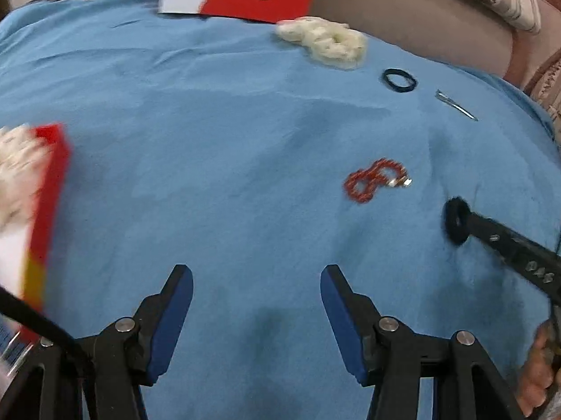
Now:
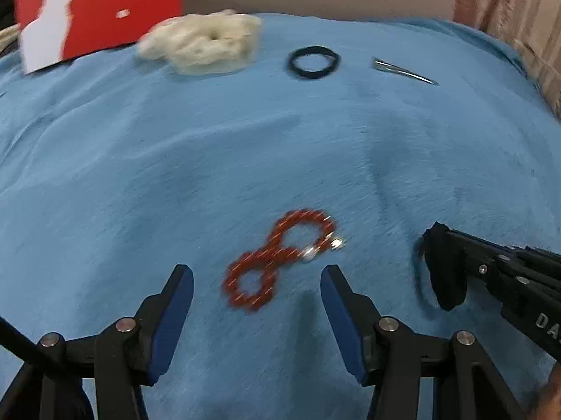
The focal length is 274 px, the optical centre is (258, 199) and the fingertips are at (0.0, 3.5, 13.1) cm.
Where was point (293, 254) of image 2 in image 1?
[384, 180]
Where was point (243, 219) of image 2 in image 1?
[357, 153]
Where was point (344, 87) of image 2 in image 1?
[417, 102]
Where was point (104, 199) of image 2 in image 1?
[274, 114]
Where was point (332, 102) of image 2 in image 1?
[409, 109]
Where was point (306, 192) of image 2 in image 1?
[392, 151]
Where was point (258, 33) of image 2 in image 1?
[366, 48]
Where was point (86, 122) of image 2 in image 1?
[242, 66]
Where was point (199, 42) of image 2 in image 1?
[329, 41]
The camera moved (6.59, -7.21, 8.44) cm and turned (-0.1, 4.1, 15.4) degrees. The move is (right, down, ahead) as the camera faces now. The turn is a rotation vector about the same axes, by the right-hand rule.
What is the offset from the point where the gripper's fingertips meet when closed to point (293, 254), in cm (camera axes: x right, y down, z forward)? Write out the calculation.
Match in image 1: (384, 180)
Lens distortion: too large to triangulate
Estimated depth: about 14.0 cm
Right of the camera = (x - centre x) * depth / focal length = (293 - 258) * 14.0 / 274 = 1.8 cm
Down from the camera = (y - centre y) * depth / focal length = (254 - 199) * 14.0 / 274 = 2.8 cm
From the fingertips = (right, down, depth) - fingertips = (1.8, 2.8, 14.0) - (0.0, 3.5, 13.1) = (1.8, -0.7, 0.9) cm
If I closed now, would that point be between the fingertips? maybe
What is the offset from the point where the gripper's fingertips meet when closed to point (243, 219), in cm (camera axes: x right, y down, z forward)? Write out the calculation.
Match in image 1: (357, 153)
Lens distortion: too large to triangulate
Estimated depth: about 15.0 cm
Right of the camera = (x - centre x) * depth / focal length = (243 - 258) * 15.0 / 274 = -0.8 cm
Down from the camera = (y - centre y) * depth / focal length = (219 - 199) * 15.0 / 274 = 1.1 cm
From the fingertips = (right, down, depth) - fingertips = (-0.8, 1.1, 15.0) - (0.0, 3.5, 13.1) = (-0.8, -2.4, 1.9) cm
If I closed now, would that point be between the fingertips? no
